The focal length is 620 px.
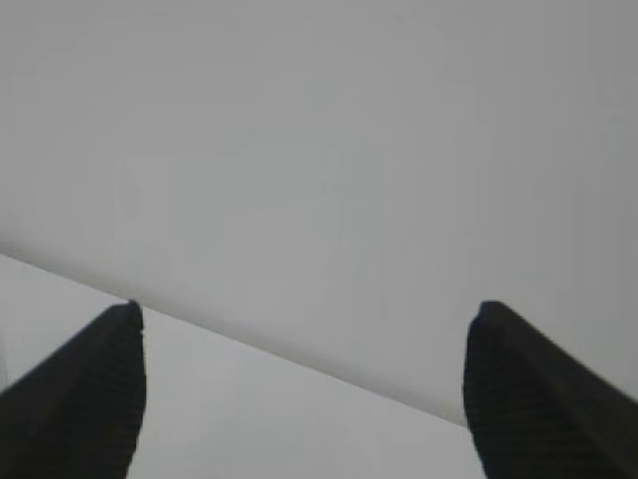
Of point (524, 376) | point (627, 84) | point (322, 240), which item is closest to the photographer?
point (524, 376)

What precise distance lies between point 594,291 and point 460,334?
0.10 metres

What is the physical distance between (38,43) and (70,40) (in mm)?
27

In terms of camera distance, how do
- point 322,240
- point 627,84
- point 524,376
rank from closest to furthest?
1. point 524,376
2. point 627,84
3. point 322,240

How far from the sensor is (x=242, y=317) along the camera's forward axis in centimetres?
53.6

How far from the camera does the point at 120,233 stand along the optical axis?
517mm

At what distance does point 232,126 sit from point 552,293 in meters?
0.26

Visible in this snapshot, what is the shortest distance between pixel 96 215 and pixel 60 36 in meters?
0.15

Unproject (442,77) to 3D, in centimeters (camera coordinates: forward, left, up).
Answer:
(39.6, -7.9, 10.4)

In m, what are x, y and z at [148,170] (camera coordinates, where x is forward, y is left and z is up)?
(0.479, 0.132, 0.054)

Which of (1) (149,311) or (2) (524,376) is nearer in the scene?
(2) (524,376)

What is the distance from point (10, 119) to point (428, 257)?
0.34 meters

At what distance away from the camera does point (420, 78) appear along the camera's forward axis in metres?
0.40

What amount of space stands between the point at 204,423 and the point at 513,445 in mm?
381

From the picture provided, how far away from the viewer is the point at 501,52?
0.38 metres

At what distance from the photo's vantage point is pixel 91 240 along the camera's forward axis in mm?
527

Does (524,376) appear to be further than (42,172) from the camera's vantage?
No

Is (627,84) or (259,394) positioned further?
(259,394)

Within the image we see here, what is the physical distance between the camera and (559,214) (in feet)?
1.41

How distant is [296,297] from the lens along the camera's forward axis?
514 millimetres

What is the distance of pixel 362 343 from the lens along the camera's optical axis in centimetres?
52.4

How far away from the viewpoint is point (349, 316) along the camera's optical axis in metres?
0.51

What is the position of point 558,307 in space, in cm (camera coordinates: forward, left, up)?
(46.9, -17.6, -4.9)
